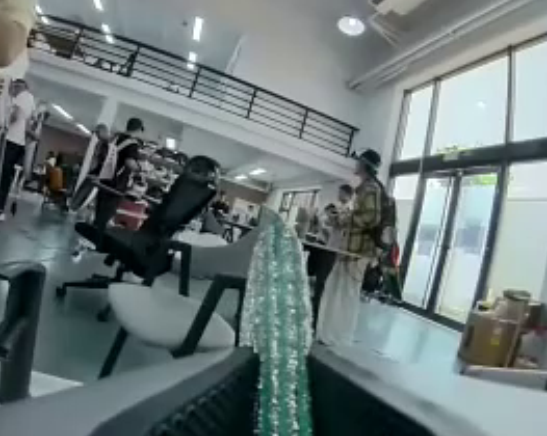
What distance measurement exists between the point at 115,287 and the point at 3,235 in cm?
248.4

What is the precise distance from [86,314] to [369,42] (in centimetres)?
692.0

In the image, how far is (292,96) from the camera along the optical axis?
19.483ft

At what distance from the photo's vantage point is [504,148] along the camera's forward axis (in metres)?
3.655

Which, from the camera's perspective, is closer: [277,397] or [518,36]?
[277,397]

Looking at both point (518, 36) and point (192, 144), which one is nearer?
point (518, 36)

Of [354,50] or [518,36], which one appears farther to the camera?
[354,50]

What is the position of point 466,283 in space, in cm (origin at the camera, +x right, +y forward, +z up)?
(265.1, 388.2, -93.8)

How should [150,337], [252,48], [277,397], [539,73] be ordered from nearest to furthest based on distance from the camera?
[277,397] < [150,337] < [539,73] < [252,48]

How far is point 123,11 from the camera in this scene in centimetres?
481.3

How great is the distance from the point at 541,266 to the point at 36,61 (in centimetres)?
815.0

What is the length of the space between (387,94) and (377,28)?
137.7cm

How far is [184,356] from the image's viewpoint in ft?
2.359

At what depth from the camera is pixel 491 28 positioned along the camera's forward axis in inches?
144.25

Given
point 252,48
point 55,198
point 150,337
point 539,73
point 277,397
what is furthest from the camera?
point 252,48

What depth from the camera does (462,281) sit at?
12.959 feet

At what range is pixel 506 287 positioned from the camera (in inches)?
129.82

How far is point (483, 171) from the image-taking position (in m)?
4.005

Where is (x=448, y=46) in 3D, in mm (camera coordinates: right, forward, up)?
(3025, 4506, 2933)

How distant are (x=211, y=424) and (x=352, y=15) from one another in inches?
244.79

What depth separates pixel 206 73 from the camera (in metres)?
5.507

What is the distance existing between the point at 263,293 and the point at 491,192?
483.2 centimetres

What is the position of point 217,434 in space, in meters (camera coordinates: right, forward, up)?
(-0.016, 0.078, -0.061)
